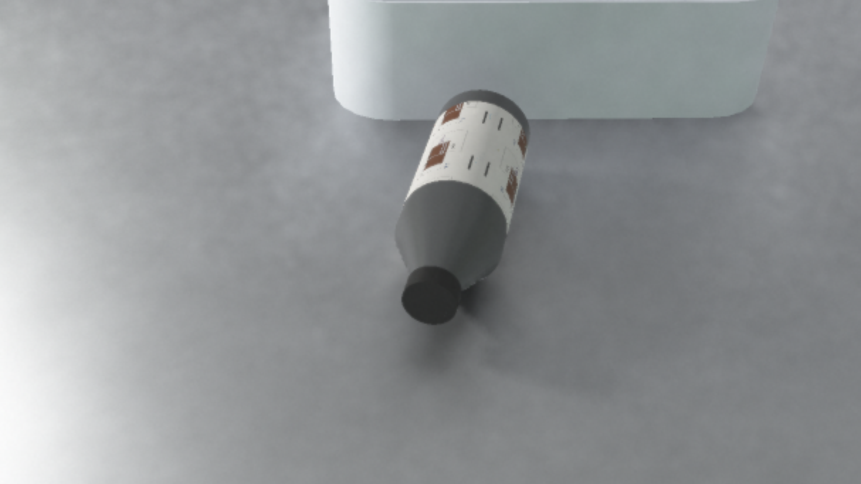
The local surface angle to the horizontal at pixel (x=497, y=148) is 33 degrees.
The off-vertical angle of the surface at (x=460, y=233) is 53 degrees.
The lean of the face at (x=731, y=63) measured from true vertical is 0 degrees.
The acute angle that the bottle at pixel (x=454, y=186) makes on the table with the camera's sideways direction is 78 degrees.
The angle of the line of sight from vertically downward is 52 degrees.
